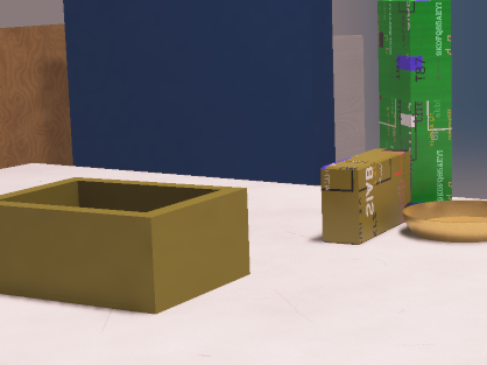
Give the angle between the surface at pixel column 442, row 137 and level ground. 90°
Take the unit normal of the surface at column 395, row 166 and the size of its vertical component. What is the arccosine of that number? 90°
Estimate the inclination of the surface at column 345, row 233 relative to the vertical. 0°
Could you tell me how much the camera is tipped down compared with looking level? 9°
